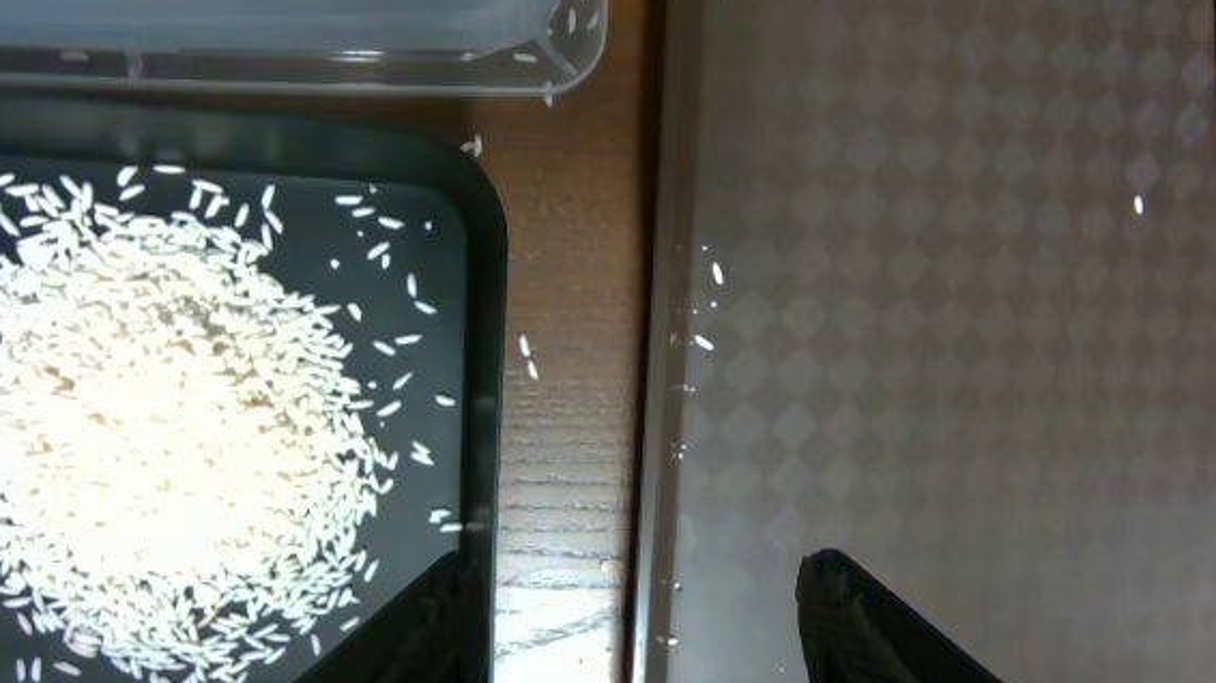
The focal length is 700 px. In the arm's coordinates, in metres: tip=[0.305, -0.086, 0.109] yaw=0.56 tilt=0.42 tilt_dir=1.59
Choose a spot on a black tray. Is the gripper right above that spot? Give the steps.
Black tray: pixel (33, 136)
Where the gripper would land: (544, 411)
Gap right in the image ~ -0.127 m
Gap up in the image ~ 0.074 m
Image right, in the arm's axes = (cos(yaw), sin(yaw)) = (cos(0.56), sin(0.56)) = (0.847, 0.531)
Image up, in the arm's axes = (-sin(yaw), cos(yaw)) = (-0.531, 0.847)
Move = gap right * image right + gap up * image up = -0.127 * (0.847, 0.531) + 0.074 * (-0.531, 0.847) = (-0.147, -0.005) m
Goal = tip + move = (0.305, -0.086) + (-0.147, -0.005) = (0.158, -0.091) m
Length of the move = sqrt((-0.147)**2 + (-0.005)**2) = 0.147 m
Lined up (within 0.02 m)? 0.147 >= 0.02, so no
